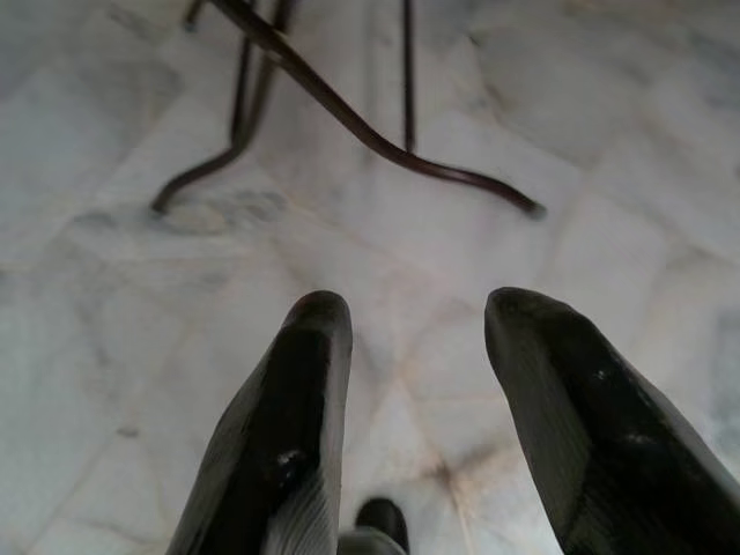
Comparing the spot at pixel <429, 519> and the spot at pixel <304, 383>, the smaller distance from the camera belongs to the spot at pixel <304, 383>.
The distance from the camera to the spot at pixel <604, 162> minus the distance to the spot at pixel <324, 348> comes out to 73 centimeters.
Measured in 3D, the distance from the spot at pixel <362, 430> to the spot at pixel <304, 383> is 64 centimeters.
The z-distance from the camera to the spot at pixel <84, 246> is 84 centimeters.
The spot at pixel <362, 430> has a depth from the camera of 67 centimeters.
